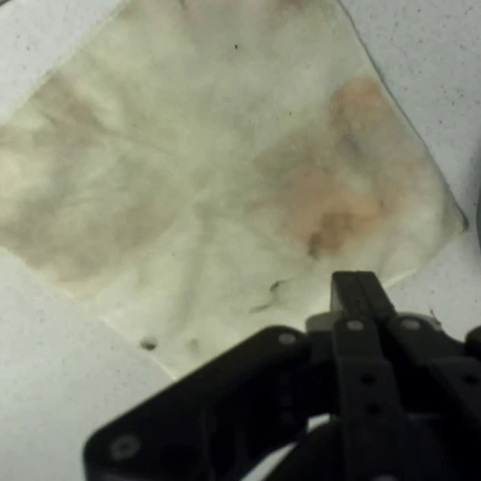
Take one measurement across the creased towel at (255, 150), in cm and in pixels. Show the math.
Physical size: about 28.7 cm
Endpoints: (88, 308), (363, 50)
Apparent size = sqrt((363 - 88)^2 + (308 - 50)^2) = 377 px
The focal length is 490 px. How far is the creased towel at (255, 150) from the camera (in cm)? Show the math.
Distance = focal length * physical size / apparent size = 490 * 28.7 / 377 = 37.3 cm
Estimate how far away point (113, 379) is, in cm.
45.5
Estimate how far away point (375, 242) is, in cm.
39.6
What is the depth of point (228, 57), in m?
0.305
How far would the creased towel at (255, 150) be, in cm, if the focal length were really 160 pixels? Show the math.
Distance = focal length * physical size / apparent size = 160 * 28.7 / 377 = 12.2 cm
